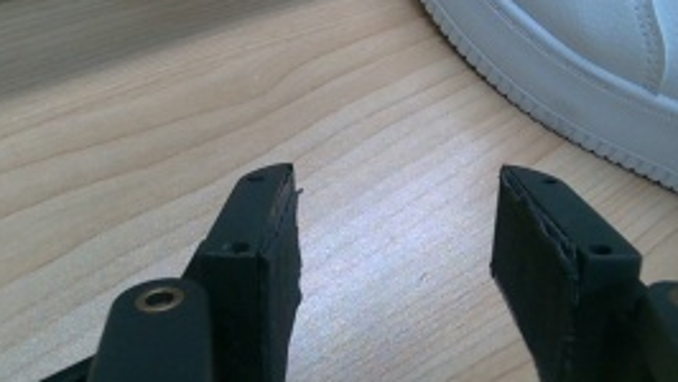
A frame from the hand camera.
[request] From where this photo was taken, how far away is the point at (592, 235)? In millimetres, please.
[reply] 81 millimetres
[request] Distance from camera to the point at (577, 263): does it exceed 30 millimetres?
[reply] Yes
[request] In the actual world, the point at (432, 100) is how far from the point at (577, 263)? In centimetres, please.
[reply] 12.9 centimetres
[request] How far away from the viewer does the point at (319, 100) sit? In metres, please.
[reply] 0.190 metres
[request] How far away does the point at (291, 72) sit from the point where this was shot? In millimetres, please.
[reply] 194 millimetres
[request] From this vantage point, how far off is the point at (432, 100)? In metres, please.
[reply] 0.199 metres
